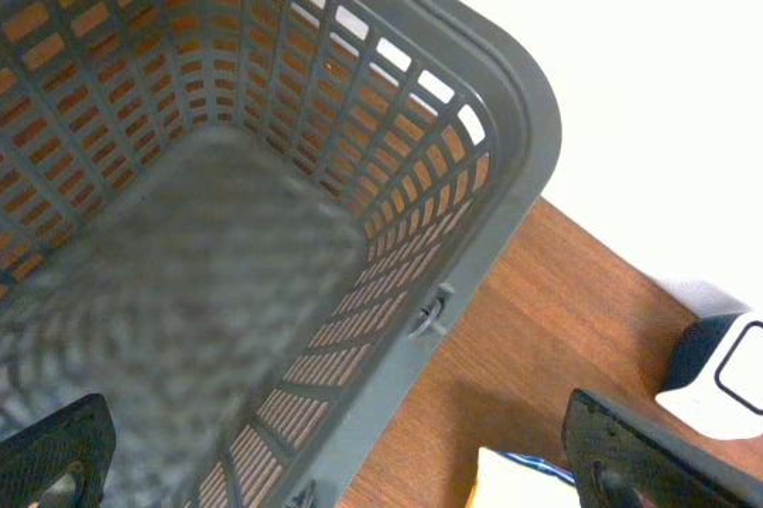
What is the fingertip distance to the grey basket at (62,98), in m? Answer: 0.33 m
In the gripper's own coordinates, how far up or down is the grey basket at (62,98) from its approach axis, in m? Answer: up by 0.03 m
